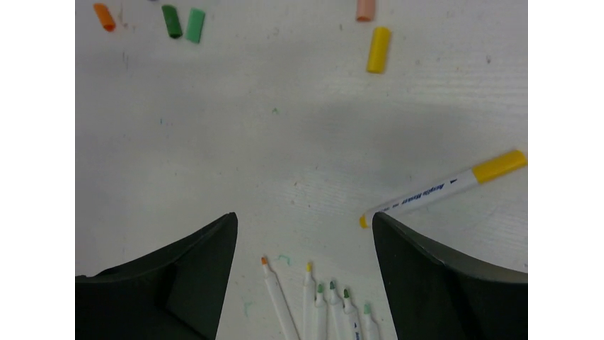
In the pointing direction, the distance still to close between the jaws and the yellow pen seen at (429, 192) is 43 mm.
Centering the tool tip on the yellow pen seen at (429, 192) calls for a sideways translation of 95 mm right.
